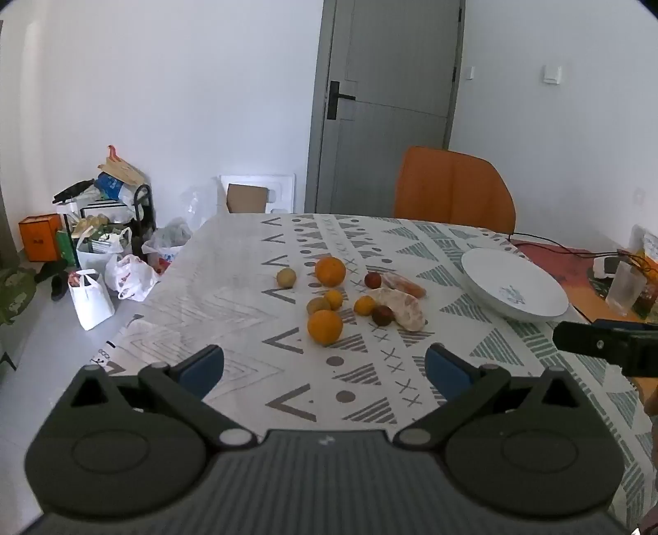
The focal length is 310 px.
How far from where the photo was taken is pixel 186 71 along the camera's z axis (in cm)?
133.8

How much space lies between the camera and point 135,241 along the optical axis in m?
1.532

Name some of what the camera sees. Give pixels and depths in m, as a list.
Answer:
- grey door [391,82]: 1.520 m
- large orange [330,270]: 0.413 m
- white plate [514,290]: 0.455 m
- orange chair [452,187]: 0.938 m
- patterned tablecloth [230,288]: 0.394 m

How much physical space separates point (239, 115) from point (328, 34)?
0.699 metres

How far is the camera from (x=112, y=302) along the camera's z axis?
1.383 metres

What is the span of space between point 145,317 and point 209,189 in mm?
1430

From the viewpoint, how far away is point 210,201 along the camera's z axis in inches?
62.50

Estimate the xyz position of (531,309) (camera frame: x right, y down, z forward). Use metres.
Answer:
(0.329, 0.055, 0.409)

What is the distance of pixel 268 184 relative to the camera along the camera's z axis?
68.84 inches

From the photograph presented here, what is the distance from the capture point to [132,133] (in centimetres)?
145.8

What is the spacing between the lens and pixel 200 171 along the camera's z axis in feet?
5.462

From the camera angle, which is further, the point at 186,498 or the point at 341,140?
the point at 341,140

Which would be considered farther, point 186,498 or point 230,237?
point 230,237

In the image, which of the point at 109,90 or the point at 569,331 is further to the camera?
the point at 109,90

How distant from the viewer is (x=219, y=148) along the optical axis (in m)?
1.616

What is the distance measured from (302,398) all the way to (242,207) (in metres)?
1.655

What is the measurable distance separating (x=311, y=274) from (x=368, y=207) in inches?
61.31

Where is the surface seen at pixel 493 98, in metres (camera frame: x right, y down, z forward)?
(0.883, -0.926, 1.237)
